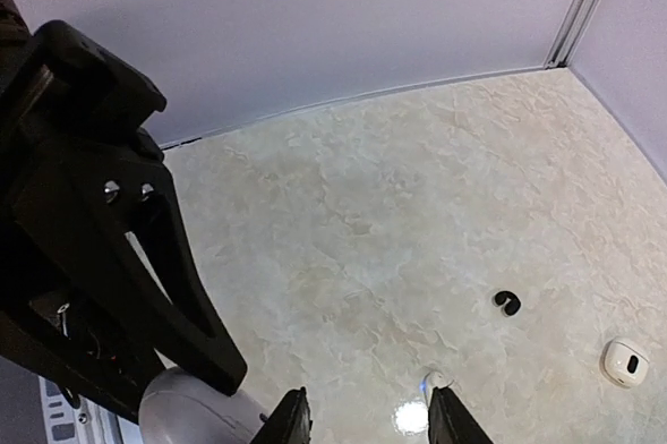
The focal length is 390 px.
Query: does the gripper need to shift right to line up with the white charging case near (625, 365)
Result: yep
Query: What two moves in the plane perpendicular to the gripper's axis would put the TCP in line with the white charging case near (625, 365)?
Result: The in-plane displacement from the gripper axis to the white charging case near (625, 365) amounts to 10.0 inches to the right and 7.0 inches down.
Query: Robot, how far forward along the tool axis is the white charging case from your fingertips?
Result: The approach-axis offset between the TCP and the white charging case is 5.5 inches.
